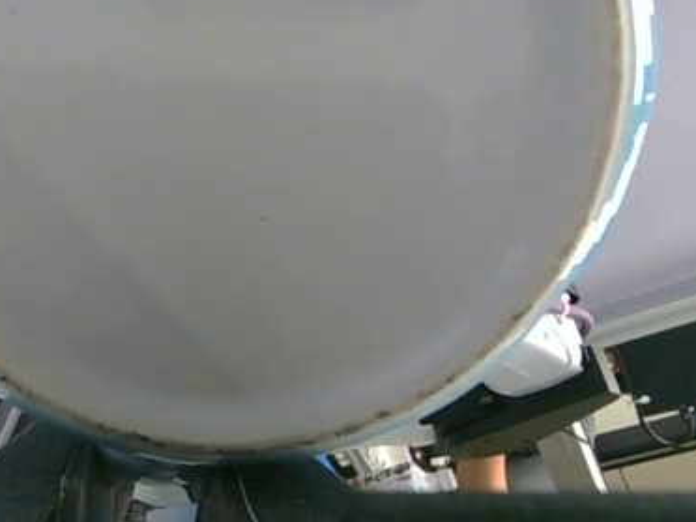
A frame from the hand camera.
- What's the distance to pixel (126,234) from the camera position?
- ~7.7cm
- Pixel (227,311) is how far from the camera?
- ~8.1cm
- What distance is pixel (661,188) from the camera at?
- ~85.0cm
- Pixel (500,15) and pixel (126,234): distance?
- ~4.0cm
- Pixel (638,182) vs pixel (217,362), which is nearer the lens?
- Pixel (217,362)
